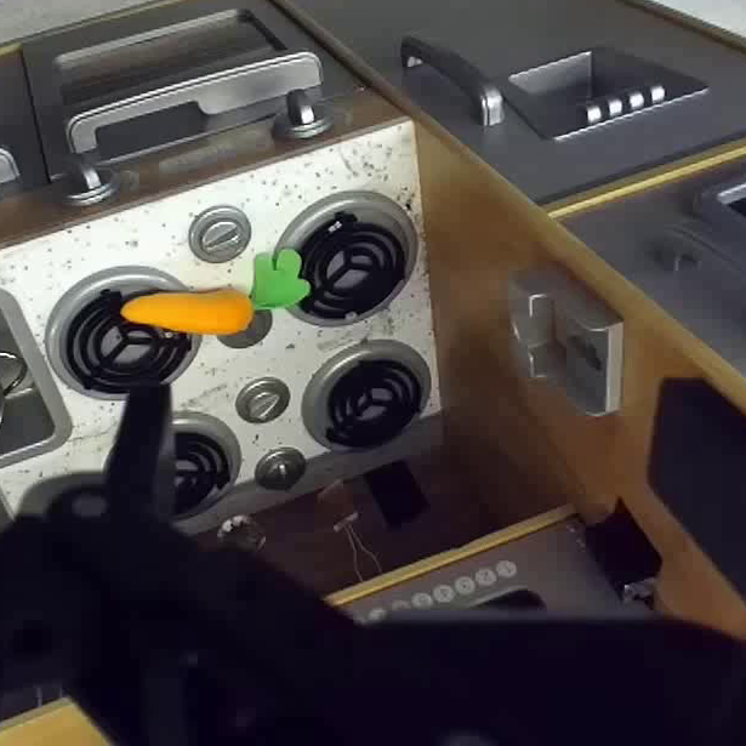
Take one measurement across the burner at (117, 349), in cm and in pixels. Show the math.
Real size: about 10.3 cm
Edges: (71, 320), (166, 381)
Apparent size = sqrt((166 - 71)^2 + (381 - 320)^2) = 113 px
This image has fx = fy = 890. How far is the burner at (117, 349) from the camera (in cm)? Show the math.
Depth = focal length * real size / apparent size = 890 * 10.3 / 113 = 81.1 cm
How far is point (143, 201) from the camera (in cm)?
71.3
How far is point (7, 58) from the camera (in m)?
1.15
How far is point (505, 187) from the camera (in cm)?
63.3
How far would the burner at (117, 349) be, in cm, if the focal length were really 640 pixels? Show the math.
Depth = focal length * real size / apparent size = 640 * 10.3 / 113 = 58.3 cm
